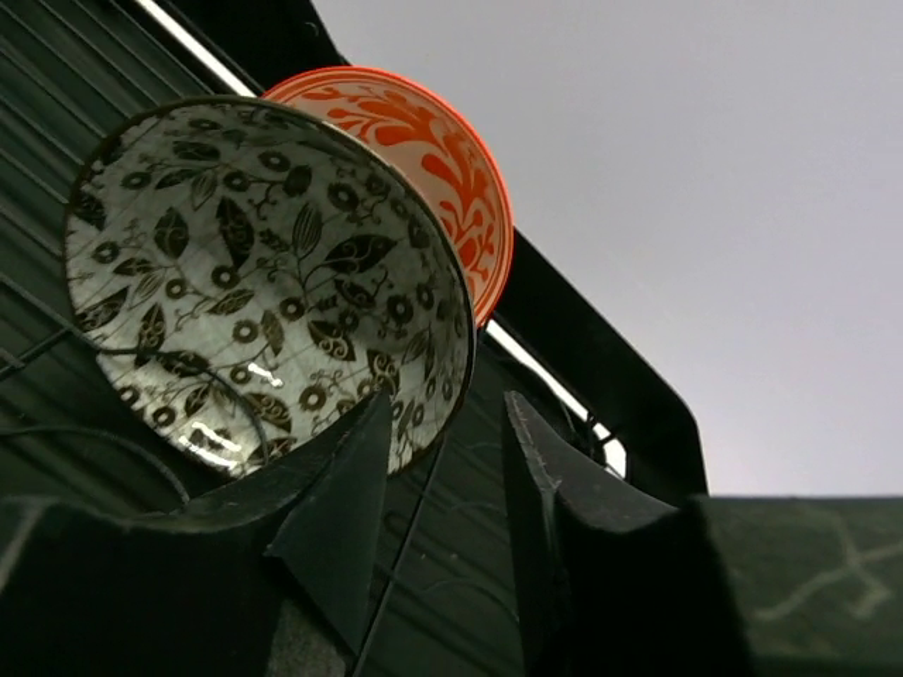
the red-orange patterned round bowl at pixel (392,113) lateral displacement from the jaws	Left by 2.0 cm.
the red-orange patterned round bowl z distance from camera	19.5 cm.
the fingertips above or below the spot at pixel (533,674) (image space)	Above.
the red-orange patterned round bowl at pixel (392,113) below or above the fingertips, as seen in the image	Above.
